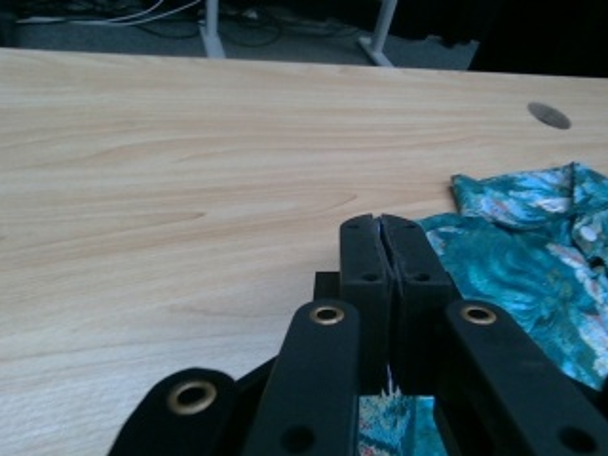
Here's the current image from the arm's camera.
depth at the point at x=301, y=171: 280 millimeters.
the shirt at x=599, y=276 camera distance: 256 millimeters.
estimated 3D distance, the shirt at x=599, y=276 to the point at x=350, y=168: 182 millimeters.
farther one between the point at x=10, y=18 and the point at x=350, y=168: The point at x=10, y=18.
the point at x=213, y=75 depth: 340 millimeters.
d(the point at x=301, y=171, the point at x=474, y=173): 143 millimeters.
